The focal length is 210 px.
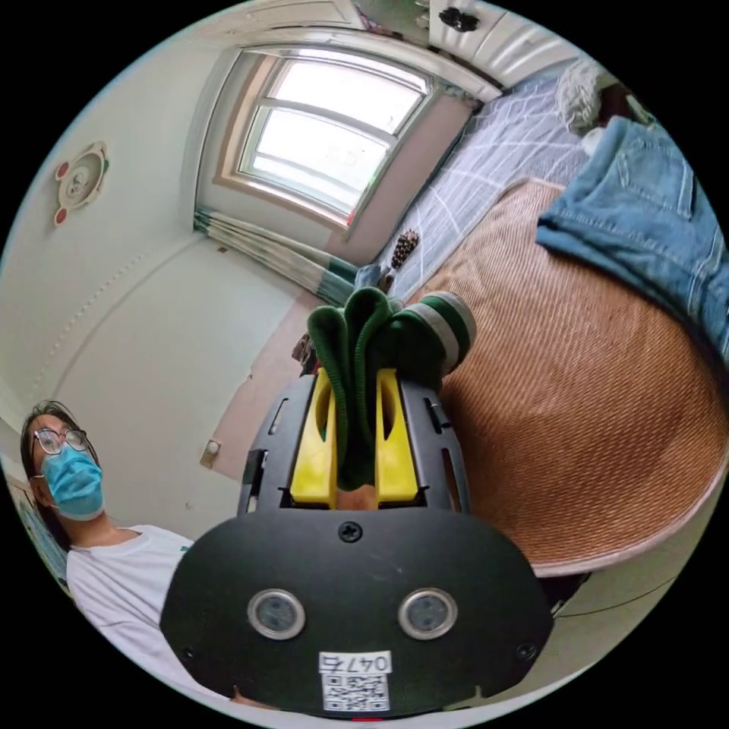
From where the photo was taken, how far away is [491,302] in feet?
1.134

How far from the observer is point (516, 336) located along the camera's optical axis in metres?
0.266

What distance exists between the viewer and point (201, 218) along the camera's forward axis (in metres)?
1.811

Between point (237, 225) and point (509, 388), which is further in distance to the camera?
point (237, 225)

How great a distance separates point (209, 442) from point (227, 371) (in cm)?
63.7

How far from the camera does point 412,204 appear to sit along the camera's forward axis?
67.35 inches

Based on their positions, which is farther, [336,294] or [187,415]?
[336,294]

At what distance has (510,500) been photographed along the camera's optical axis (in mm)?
176

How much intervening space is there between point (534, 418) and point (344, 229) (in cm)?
249.3

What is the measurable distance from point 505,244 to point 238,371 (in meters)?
2.027

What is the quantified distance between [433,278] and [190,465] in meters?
2.013

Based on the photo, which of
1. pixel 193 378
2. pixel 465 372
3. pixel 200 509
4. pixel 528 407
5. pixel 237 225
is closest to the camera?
pixel 528 407

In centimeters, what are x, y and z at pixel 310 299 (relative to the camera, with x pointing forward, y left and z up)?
(249.1, 71.4, 87.3)

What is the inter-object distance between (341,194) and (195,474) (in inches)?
128.70

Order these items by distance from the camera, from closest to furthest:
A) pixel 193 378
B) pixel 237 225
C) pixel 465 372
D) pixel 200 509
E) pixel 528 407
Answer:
pixel 528 407
pixel 465 372
pixel 200 509
pixel 193 378
pixel 237 225

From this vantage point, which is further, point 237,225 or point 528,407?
point 237,225

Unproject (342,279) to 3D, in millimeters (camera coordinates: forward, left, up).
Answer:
(2288, 286, 1028)

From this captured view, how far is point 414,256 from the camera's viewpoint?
0.968 metres

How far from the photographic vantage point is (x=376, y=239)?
2.078 m

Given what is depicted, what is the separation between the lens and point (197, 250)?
192.0 cm

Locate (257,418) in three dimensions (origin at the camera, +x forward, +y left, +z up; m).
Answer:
(1.646, 0.938, -0.411)

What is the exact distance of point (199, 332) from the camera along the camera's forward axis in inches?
64.81

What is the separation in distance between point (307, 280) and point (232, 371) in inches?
54.09
